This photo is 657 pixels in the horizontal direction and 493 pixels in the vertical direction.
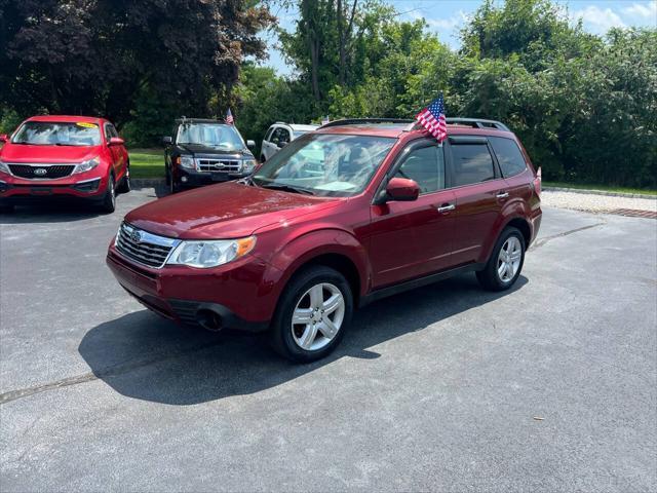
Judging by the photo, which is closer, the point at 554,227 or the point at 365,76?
the point at 554,227

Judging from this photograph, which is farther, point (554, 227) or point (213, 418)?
point (554, 227)

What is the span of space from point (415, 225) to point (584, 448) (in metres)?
2.27

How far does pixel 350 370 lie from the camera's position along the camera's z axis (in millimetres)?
4203

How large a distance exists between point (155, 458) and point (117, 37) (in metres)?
15.8

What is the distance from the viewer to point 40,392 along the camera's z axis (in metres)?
3.72

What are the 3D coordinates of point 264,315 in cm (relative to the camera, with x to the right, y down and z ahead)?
(-45, 48, 390)

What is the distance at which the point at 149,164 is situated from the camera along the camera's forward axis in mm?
21656

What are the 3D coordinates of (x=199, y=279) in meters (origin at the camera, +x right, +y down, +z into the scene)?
(-0.87, 0.22, 3.76)

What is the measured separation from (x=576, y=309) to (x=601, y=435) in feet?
8.55

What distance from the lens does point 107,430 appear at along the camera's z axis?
3303mm

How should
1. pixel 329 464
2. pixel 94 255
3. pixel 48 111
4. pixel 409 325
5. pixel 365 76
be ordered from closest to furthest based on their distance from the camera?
pixel 329 464 < pixel 409 325 < pixel 94 255 < pixel 48 111 < pixel 365 76

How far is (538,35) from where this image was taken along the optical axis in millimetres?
24391

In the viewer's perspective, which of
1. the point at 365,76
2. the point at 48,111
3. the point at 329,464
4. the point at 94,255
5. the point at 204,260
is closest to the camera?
the point at 329,464

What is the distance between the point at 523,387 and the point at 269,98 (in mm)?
28478

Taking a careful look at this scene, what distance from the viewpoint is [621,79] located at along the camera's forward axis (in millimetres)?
18578

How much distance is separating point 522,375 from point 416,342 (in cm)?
92

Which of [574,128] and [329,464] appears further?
[574,128]

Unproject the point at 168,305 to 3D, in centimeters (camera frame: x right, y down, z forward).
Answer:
(-111, 41, 387)

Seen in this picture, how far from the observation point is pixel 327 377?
4.08 m

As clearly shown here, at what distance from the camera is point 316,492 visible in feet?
9.21

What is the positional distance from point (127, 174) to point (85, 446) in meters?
11.1

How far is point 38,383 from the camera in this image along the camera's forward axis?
385cm
